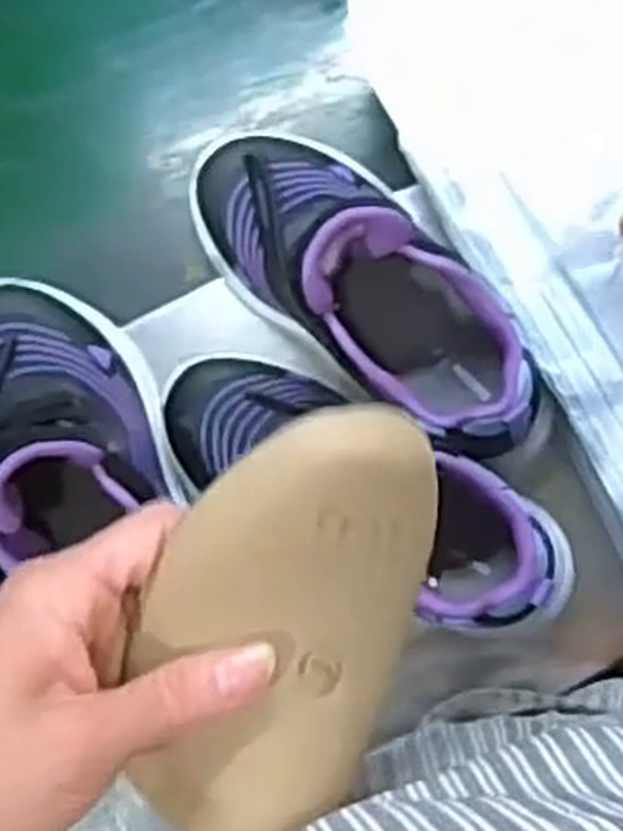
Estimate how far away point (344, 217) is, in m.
0.482
